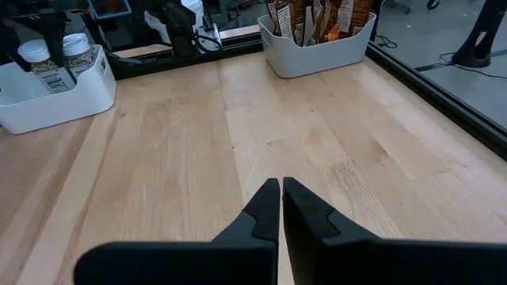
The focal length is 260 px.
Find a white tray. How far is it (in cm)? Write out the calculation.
Pixel: (295, 60)
Edges: (263, 47), (366, 44)
Apparent size = √((366 - 263)² + (47 - 44)²) = 103 px
Actual size ≈ 19.6 cm
Distance = focal length · actual size / apparent size = 260 · 19.6 / 103 = 49.5 cm
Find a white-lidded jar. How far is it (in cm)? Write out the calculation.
Pixel: (53, 75)
Edges: (35, 74), (53, 61)
Apparent size = √((53 - 35)² + (74 - 61)²) = 22 px
Actual size ≈ 3.8 cm
Distance = focal length · actual size / apparent size = 260 · 3.8 / 22 = 44.9 cm
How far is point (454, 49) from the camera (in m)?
2.234
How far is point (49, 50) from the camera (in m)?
0.400
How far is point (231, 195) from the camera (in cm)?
30.0
